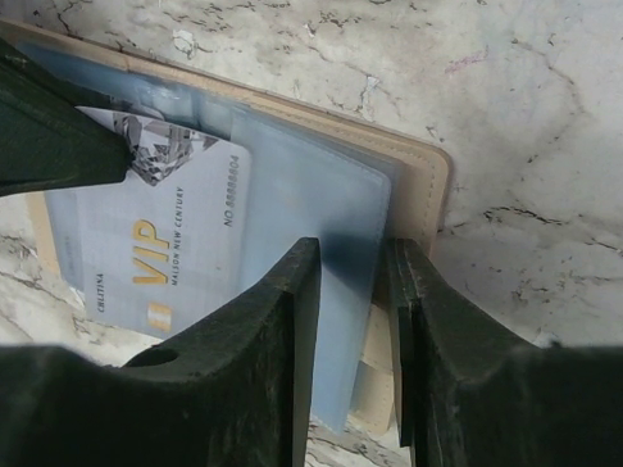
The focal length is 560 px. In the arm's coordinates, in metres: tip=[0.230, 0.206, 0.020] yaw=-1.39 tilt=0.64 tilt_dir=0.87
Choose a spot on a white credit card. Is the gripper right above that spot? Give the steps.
White credit card: pixel (163, 218)
Going straight down, the gripper lands at: (357, 247)
Offset right in the image ≈ -0.068 m
Offset up in the image ≈ -0.004 m
Image right, in the arm's axes = (cos(yaw), sin(yaw)) = (cos(-1.39), sin(-1.39)) = (0.180, -0.984)
Image up, in the arm's axes = (-sin(yaw), cos(yaw)) = (0.984, 0.180)
Move = offset right · image right + offset up · image up = -0.068 · (0.180, -0.984) + (-0.004) · (0.984, 0.180) = (-0.016, 0.066) m
Target = tip + move = (0.230, 0.206) + (-0.016, 0.066) = (0.214, 0.272) m
Length of the move = √((-0.016)² + 0.066²) = 0.068 m
Lined up (within 0.02 m)? 0.068 ≥ 0.02, so no
